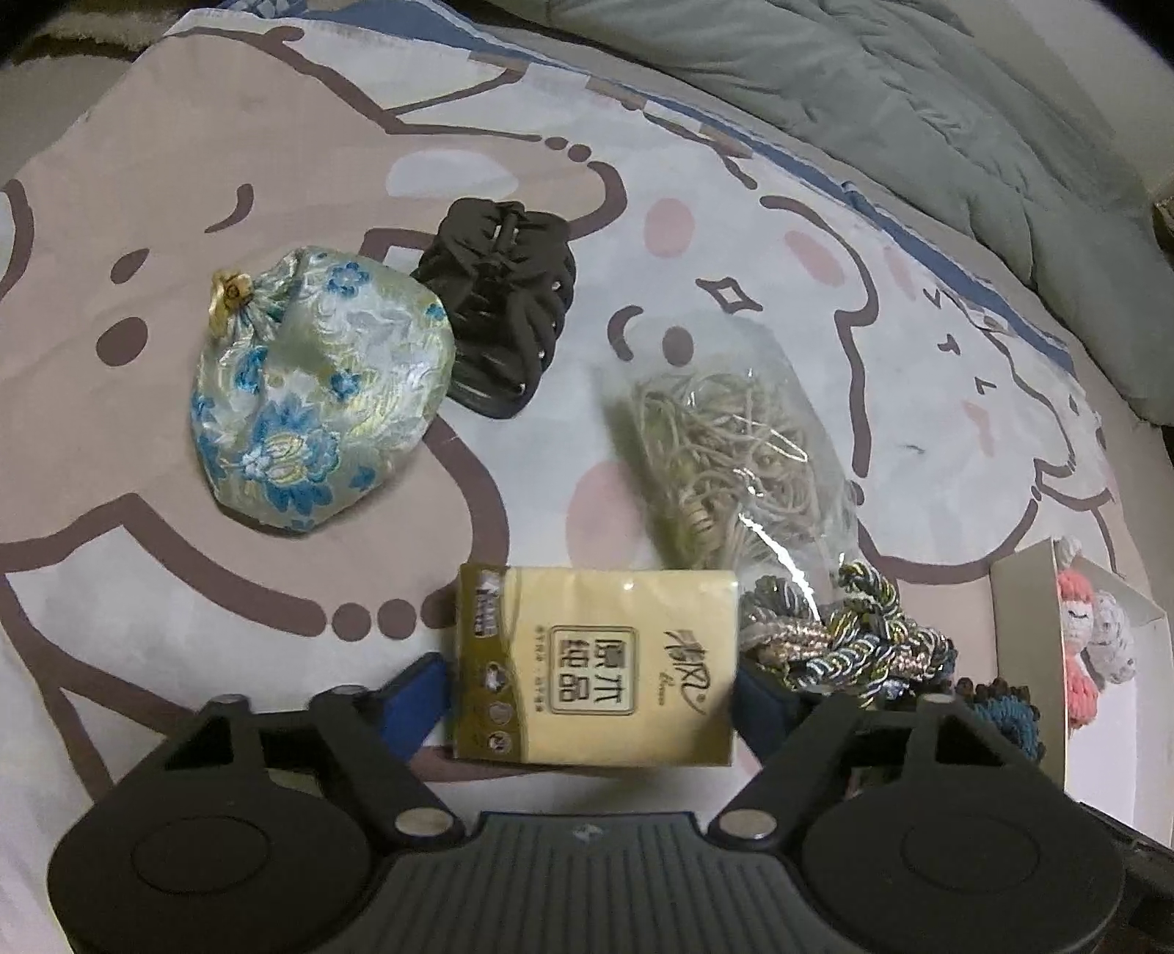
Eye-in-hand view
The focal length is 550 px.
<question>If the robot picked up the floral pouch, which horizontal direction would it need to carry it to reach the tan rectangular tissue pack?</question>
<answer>right</answer>
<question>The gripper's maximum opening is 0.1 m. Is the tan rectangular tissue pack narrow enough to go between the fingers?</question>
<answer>yes</answer>
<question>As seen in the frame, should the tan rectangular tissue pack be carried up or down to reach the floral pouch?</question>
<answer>up</answer>
